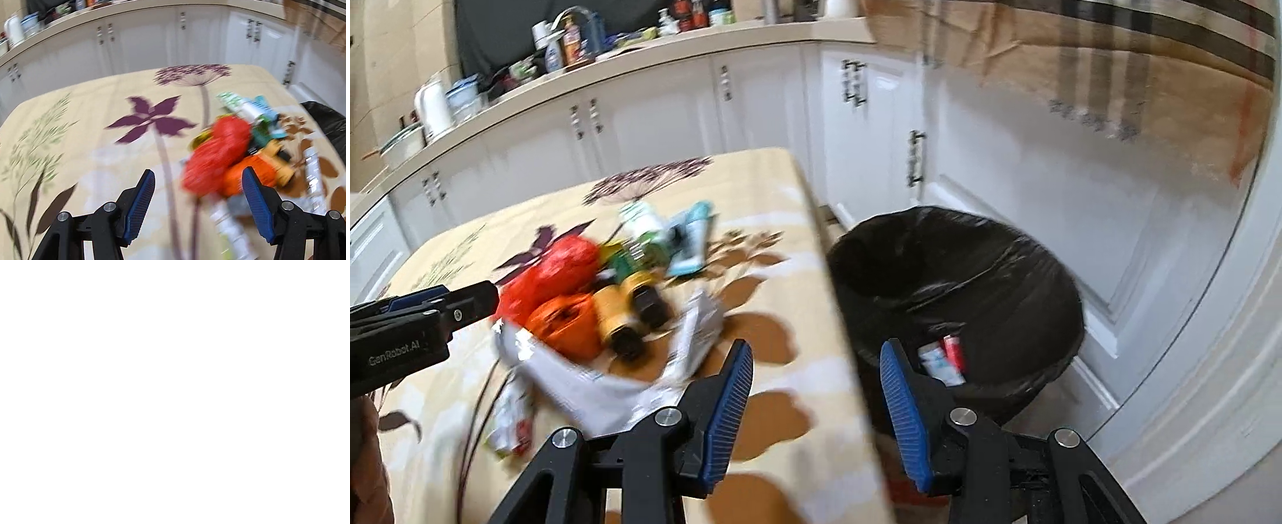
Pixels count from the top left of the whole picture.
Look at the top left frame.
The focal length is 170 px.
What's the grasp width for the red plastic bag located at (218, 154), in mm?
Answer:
Roughly 37 millimeters.
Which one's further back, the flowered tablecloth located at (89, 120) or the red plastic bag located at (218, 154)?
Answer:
The flowered tablecloth.
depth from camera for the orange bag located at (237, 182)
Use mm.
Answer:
Roughly 151 millimeters.
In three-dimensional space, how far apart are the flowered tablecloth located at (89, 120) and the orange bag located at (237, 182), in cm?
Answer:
Roughly 25.4 centimeters.
